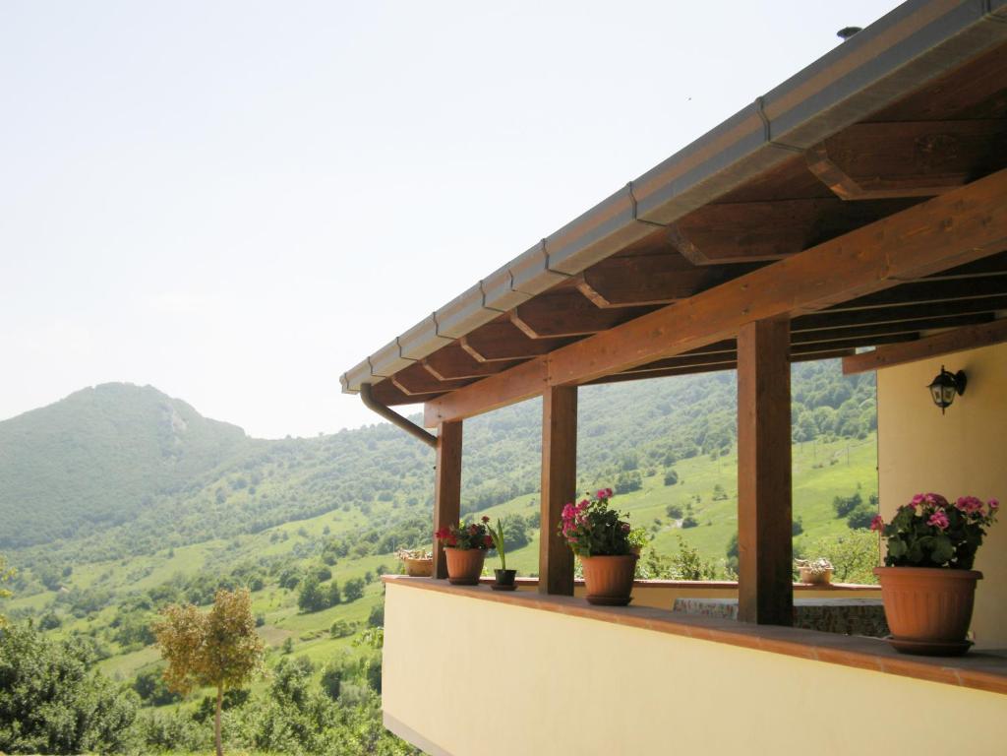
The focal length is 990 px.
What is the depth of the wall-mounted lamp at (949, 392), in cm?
671.5
